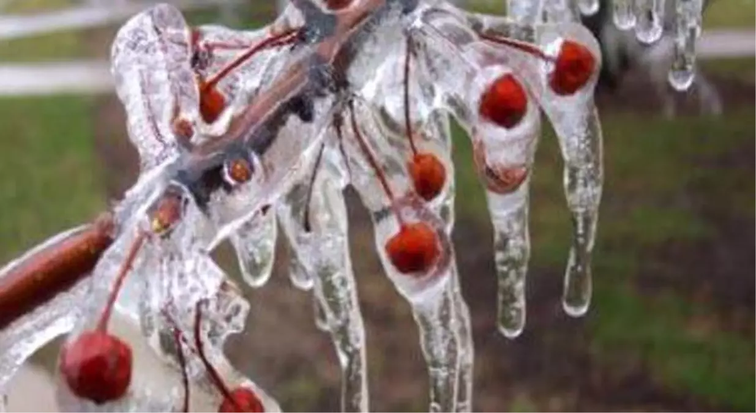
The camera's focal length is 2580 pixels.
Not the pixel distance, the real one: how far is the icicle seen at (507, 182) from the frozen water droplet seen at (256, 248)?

6.7 centimeters

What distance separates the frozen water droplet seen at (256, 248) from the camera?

51.9 centimeters

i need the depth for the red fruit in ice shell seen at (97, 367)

38.3 centimeters

